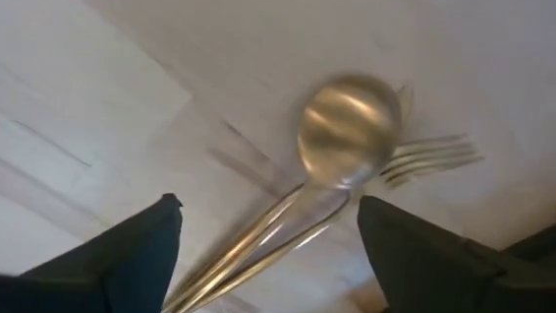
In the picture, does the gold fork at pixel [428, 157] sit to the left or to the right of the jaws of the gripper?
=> Right
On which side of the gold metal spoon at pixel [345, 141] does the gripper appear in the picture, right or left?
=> Left
